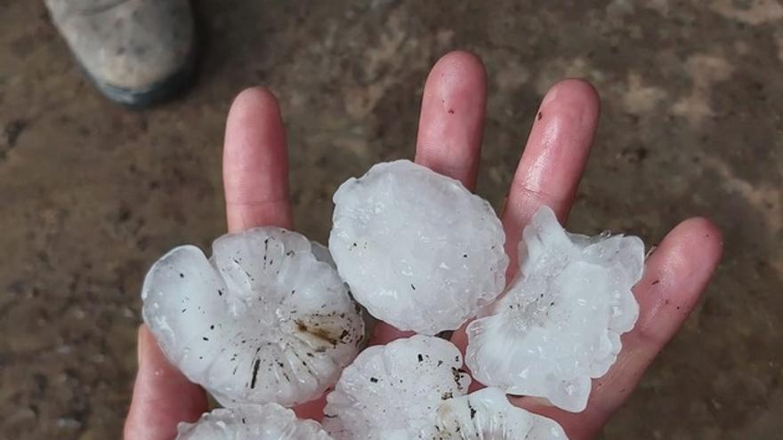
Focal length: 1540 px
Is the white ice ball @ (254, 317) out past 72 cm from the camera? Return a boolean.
false
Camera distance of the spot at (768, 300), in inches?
19.3 in
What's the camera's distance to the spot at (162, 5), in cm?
52.6 cm
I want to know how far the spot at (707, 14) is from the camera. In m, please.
0.533 m
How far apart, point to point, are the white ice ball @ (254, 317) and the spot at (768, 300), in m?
0.179 m
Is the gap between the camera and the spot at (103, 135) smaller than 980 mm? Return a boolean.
true
